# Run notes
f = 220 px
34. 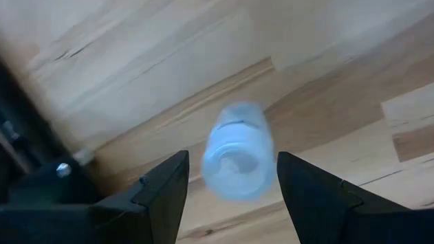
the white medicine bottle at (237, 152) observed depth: 10.0 centimetres
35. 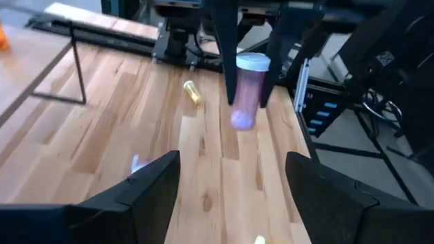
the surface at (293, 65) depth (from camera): 65.2 centimetres
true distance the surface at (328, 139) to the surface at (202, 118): 168.1 centimetres
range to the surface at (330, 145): 184.7 centimetres
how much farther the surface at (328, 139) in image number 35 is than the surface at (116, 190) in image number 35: 181.6 centimetres
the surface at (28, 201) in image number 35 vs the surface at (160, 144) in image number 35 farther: The surface at (160, 144) in image number 35
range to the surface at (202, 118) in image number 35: 52.4 centimetres
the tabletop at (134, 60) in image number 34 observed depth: 14.7 centimetres
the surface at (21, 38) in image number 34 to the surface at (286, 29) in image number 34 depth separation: 2.5 centimetres
